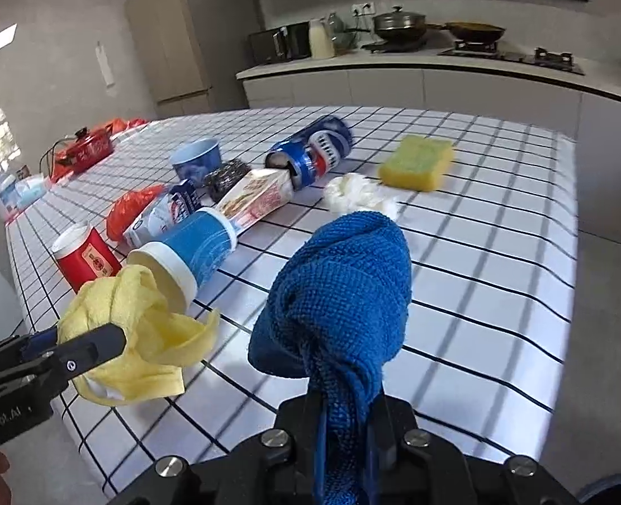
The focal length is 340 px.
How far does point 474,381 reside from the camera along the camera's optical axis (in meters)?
0.174

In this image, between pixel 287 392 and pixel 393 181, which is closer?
pixel 287 392

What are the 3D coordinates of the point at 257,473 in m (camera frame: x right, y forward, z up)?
(-0.012, 0.060, -0.045)

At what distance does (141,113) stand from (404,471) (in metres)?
3.133

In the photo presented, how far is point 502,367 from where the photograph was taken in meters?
0.175

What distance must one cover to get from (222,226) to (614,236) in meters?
1.871

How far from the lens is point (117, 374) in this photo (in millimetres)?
163

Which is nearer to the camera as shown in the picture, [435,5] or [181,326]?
[181,326]

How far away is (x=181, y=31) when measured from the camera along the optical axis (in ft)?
6.086

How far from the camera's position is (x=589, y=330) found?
97.1cm

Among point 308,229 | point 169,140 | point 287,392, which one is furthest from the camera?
point 169,140

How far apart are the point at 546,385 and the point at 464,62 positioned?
158.2cm

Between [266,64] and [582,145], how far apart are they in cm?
198.4

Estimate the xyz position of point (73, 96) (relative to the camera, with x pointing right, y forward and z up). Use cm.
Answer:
(-184.9, 198.6, 123.8)

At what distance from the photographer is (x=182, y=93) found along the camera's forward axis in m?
2.253

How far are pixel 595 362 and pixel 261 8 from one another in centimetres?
306.6

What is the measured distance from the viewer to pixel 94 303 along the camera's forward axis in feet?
0.530

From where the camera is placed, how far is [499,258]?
245 mm

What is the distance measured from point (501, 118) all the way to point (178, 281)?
63.16 inches

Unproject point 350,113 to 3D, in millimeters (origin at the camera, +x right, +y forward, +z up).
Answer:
(70, 600, 259)

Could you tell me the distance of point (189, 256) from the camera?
0.259m

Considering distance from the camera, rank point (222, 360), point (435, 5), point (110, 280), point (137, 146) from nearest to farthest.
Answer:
point (110, 280), point (222, 360), point (137, 146), point (435, 5)

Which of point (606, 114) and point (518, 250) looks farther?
point (606, 114)
